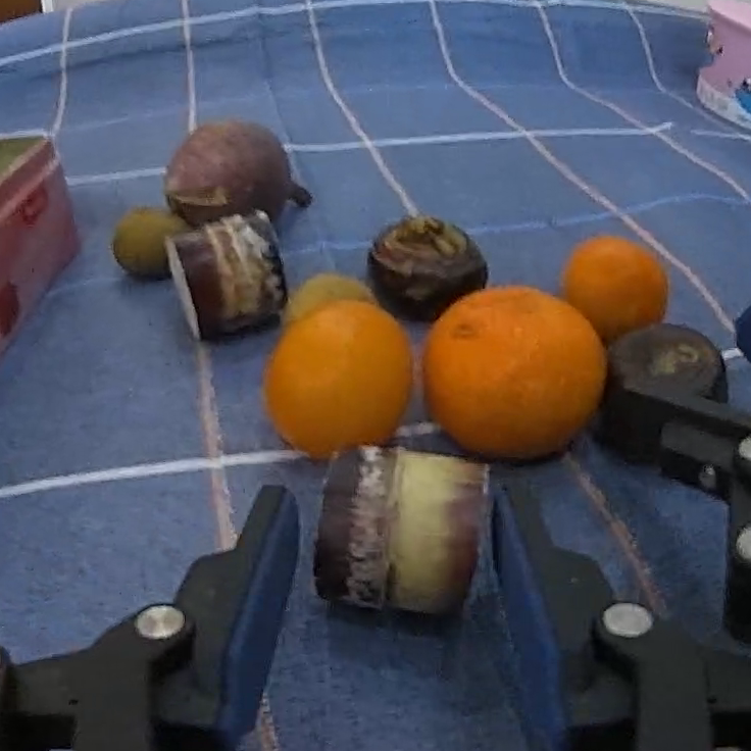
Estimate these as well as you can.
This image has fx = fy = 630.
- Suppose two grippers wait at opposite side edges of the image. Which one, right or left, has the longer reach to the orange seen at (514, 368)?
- left
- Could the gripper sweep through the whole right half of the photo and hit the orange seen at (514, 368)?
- yes
